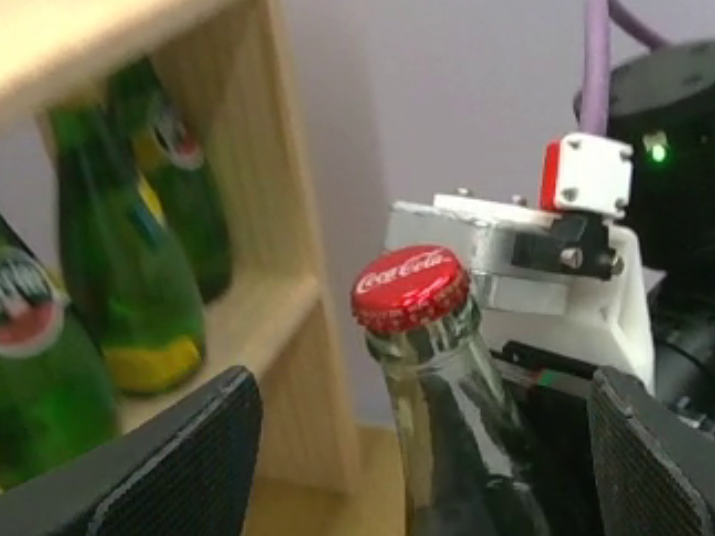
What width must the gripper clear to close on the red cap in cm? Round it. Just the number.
3
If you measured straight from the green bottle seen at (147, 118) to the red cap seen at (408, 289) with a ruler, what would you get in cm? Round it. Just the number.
37
